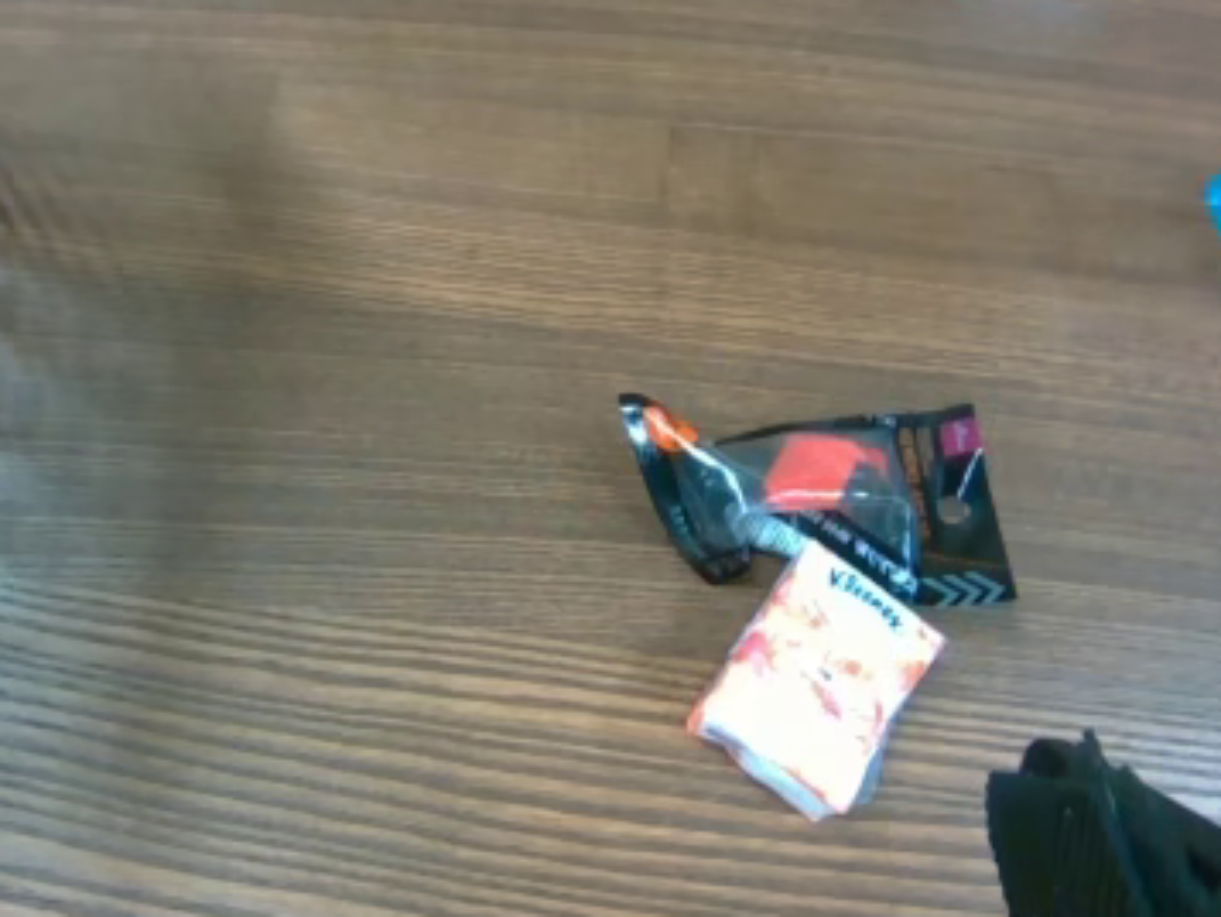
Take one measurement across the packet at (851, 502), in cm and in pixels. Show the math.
True size ≈ 12.5 cm
Opposite edges: (651, 494), (992, 508)
Apparent size = √((992 - 651)² + (508 - 494)²) = 341 px
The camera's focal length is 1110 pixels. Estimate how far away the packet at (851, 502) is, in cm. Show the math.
Distance = focal length × true size / apparent size = 1110 × 12.5 / 341 = 40.7 cm
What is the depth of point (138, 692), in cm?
36.2
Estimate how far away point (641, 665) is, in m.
0.378
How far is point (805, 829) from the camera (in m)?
0.361
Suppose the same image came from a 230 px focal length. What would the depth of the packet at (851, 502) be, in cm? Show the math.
Distance = focal length × true size / apparent size = 230 × 12.5 / 341 = 8.4 cm
